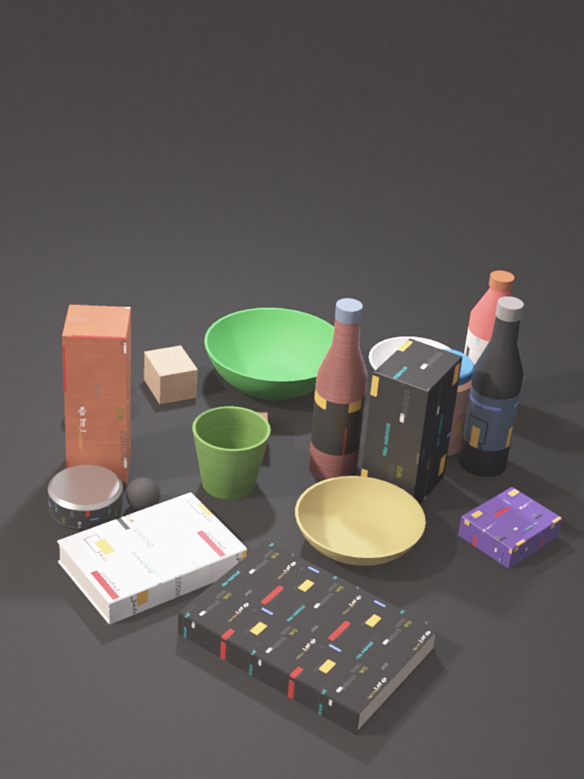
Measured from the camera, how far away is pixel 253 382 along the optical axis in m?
1.698

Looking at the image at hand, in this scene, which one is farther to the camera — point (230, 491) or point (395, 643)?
point (230, 491)

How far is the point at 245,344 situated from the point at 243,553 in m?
0.448

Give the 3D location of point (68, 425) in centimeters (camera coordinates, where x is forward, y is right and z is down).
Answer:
(153.5, -25.9, 4.2)

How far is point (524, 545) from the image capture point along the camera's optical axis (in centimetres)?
150.6

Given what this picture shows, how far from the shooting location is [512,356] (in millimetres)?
1572

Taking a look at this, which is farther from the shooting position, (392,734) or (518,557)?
(518,557)

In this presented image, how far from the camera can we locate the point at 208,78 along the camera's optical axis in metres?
2.775

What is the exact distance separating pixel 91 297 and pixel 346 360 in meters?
0.568

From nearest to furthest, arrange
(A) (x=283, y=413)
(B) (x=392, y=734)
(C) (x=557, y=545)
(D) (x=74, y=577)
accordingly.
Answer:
(B) (x=392, y=734)
(D) (x=74, y=577)
(C) (x=557, y=545)
(A) (x=283, y=413)

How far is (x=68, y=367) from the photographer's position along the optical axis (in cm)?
149.2

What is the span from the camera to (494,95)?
2.802m

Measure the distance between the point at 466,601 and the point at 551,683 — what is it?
0.460 feet

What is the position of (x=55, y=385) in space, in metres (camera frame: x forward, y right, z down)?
(1.762, -0.314, -0.006)

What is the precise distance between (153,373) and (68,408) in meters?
0.235

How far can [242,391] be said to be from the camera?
173.9 cm

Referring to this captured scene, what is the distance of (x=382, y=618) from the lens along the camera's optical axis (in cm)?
138.1
